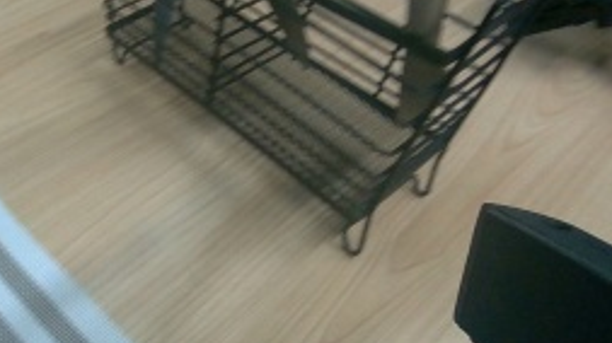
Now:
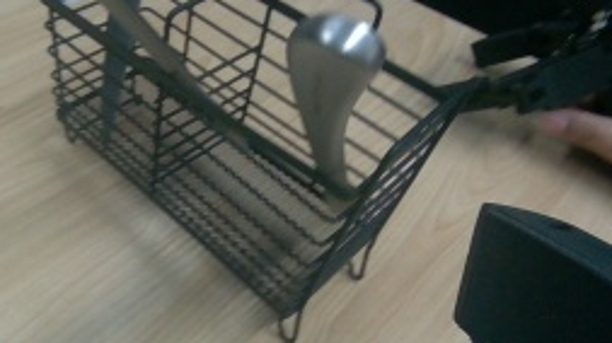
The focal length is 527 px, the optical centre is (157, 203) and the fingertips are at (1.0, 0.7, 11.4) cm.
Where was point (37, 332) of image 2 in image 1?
[92, 241]
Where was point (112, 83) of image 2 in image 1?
[163, 3]
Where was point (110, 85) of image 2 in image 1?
[161, 5]
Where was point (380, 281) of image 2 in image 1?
[448, 198]
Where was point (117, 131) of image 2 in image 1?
[170, 51]
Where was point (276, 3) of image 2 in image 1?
out of view
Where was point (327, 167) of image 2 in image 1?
[421, 31]
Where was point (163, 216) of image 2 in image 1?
[221, 130]
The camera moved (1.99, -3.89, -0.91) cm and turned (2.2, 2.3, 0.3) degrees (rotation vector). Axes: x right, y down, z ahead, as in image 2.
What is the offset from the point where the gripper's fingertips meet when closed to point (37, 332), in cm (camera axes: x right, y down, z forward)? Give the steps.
Match in image 1: (92, 241)
Lens distortion: small
Without the rotation = (92, 241) rotated by (-2.2, -2.3, -0.3) degrees = (70, 262)
Disparity in y = 262 - 332 = -70 px
Pixels from centre = 262 - 203 = 59 px
Depth = (focal length · move down - pixels from centre · move ahead) / disparity = (527 · (-3.89) - 59 · (-0.91)) / (-70) = (-2050.03 - (-53.69)) / (-70) = -1996.34 / (-70) = 28.5 cm
Right of the camera = (x - centre x) · depth / focal length = (37 - 157) · 28.5 / 527 = -6.5 cm
Down from the camera = (y - centre y) · depth / focal length = (332 - 203) · 28.5 / 527 = 7.0 cm
From the fingertips = (right, down, depth) - fingertips = (-6.5, 7.0, 28.5) - (1.0, 0.7, 11.4) = (-7.5, 6.3, 17.1) cm
Would the fingertips close on that exact spot? no
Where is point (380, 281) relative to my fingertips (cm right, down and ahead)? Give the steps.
Match in image 1: (448, 198)
Lens distortion: small
Without the rotation = (448, 198) rotated by (-2.2, -2.3, -0.3) degrees = (421, 217)
Disparity in y = 217 - 281 = -64 px
Pixels from centre = 217 - 203 = 14 px
Depth = (focal length · move down - pixels from centre · move ahead) / disparity = (527 · (-3.89) - 14 · (-0.91)) / (-64) = (-2050.03 - (-12.74)) / (-64) = -2037.29 / (-64) = 31.8 cm
Right of the camera = (x - centre x) · depth / focal length = (380 - 157) · 31.8 / 527 = 13.5 cm
Down from the camera = (y - centre y) · depth / focal length = (281 - 203) · 31.8 / 527 = 4.7 cm
From the fingertips = (right, down, depth) - fingertips = (13.5, 4.7, 31.8) - (1.0, 0.7, 11.4) = (12.5, 4.0, 20.4) cm
Would the fingertips close on that exact spot? no
